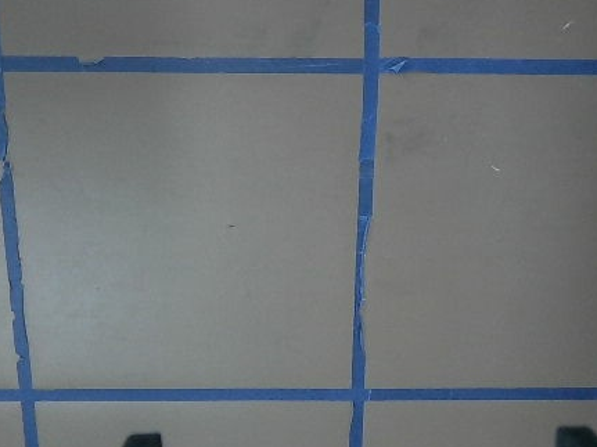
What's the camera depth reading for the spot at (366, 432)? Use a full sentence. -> From the viewpoint of this photo, the spot at (366, 432) is 19.2 in away.
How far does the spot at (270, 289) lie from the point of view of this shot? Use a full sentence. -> The spot at (270, 289) appears at a camera distance of 18.0 in.
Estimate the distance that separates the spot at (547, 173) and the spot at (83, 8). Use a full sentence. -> From the spot at (547, 173) to the spot at (83, 8) it is 12.7 in.
